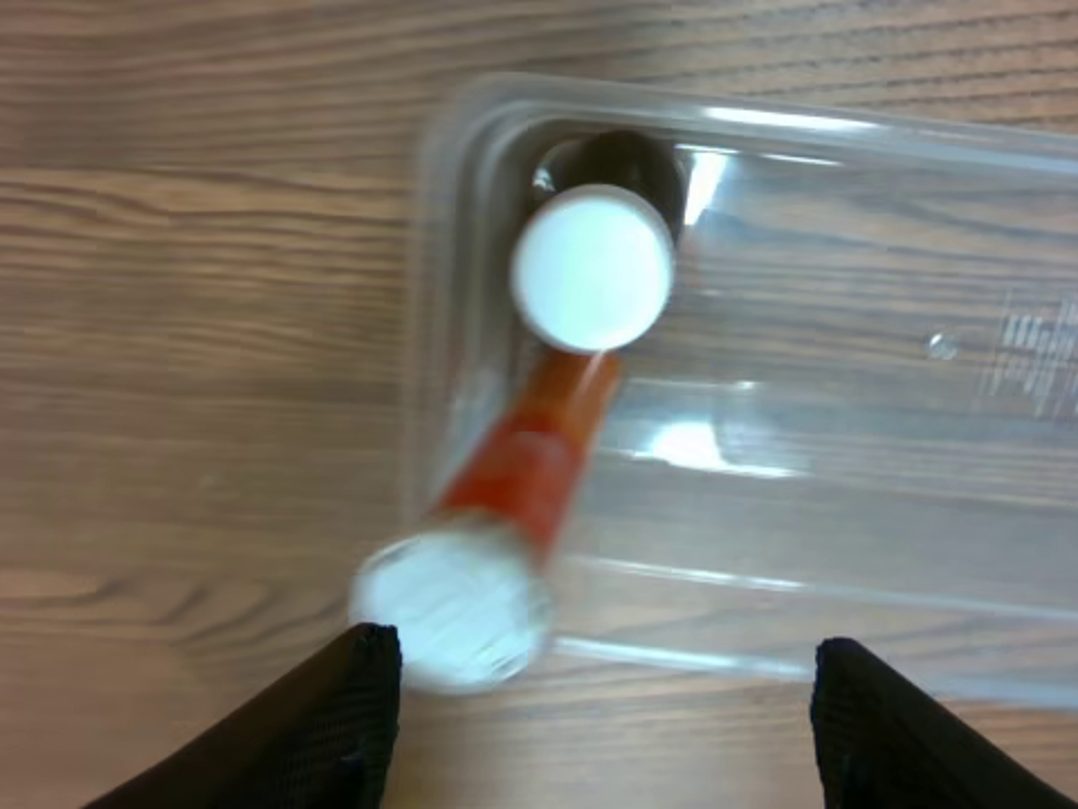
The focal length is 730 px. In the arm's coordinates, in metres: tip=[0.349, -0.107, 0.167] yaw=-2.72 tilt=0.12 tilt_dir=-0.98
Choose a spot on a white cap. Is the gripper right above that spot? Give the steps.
White cap: pixel (591, 266)
Going straight down, the gripper lands at: (610, 341)
Gap right in the picture ≈ -0.002 m
Gap up in the picture ≈ 0.044 m
Picture right, in the arm's axes = (cos(yaw), sin(yaw)) = (cos(-2.72), sin(-2.72)) = (-0.912, -0.409)
Picture up, in the arm's axes = (-sin(yaw), cos(yaw)) = (0.409, -0.912)
Move = gap right · picture right + gap up · picture up = -0.002 · (-0.912, -0.409) + 0.044 · (0.409, -0.912) = (0.020, -0.039) m
Target = tip + move = (0.349, -0.107) + (0.020, -0.039) = (0.369, -0.146) m
Distance to move = √(0.020² + (-0.039)²) = 0.044 m
Lined up (within 0.02 m)? 0.044 ≥ 0.02, so no
